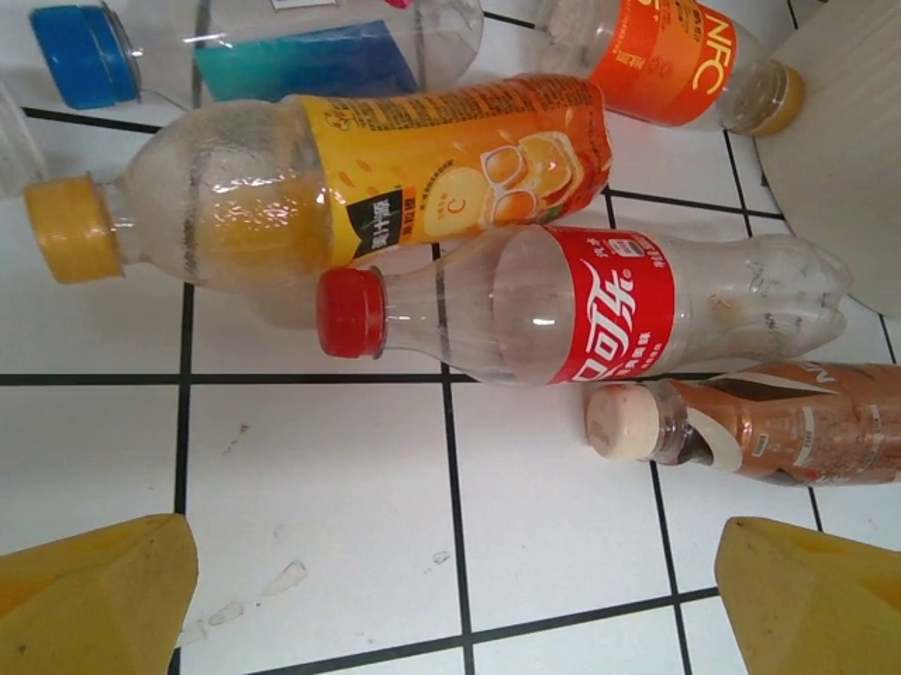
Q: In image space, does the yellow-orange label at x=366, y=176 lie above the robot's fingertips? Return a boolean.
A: true
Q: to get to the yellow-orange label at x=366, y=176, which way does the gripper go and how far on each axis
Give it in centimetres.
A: left by 2.8 / up by 4.0 / forward by 11.3
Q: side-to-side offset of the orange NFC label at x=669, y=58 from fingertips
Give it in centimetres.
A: right by 10.2
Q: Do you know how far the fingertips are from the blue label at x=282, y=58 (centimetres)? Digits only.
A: 19.1
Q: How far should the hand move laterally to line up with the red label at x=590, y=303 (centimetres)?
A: right by 4.7
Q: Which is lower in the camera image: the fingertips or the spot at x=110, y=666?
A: the spot at x=110, y=666
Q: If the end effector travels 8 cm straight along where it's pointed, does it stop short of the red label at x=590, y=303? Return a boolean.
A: true
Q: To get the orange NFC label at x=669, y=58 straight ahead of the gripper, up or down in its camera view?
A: up
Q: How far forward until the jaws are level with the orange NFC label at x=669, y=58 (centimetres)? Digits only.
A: 22.4
